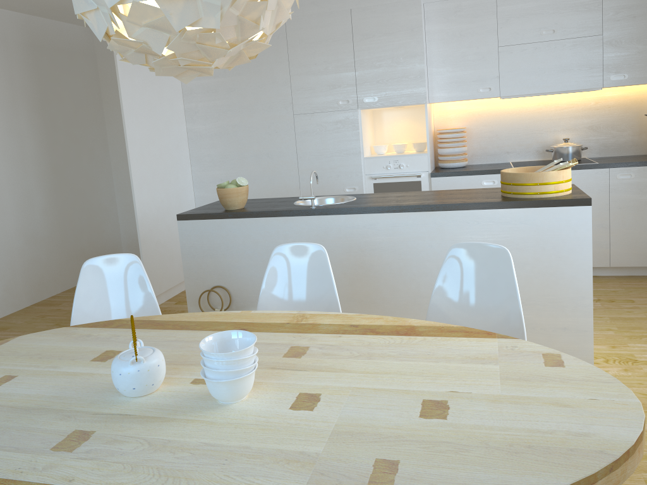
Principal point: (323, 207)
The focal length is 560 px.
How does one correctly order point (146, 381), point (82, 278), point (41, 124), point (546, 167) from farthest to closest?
point (41, 124) > point (546, 167) > point (82, 278) > point (146, 381)

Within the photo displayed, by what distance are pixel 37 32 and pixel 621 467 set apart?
19.4ft

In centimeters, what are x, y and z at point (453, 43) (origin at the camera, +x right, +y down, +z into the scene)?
(112, -141, 481)

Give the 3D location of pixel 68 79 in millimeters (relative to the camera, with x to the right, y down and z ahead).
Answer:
(-2646, -1329, 5804)

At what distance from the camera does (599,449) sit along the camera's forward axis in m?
1.14

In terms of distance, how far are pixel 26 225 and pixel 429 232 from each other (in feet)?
13.0

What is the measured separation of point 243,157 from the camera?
5.29 meters

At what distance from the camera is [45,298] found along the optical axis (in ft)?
17.7

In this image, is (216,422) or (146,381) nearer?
(216,422)

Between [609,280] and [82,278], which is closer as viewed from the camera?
[82,278]

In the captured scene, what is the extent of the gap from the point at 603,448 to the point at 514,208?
6.36 ft

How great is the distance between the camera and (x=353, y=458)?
1182mm

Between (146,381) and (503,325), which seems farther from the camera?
(503,325)

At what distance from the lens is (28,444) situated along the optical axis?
4.42 ft

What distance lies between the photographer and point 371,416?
134 centimetres

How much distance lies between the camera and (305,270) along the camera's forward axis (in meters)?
2.58

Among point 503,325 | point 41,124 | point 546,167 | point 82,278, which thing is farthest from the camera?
point 41,124

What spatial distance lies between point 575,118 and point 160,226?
3.81m

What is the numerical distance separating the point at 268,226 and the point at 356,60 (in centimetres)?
212

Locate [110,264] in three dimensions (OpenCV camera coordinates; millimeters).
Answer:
(-1020, 274, 2683)

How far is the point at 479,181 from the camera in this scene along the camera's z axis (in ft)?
15.6

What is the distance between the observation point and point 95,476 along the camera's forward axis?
1.19 m

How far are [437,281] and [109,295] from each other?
1537mm
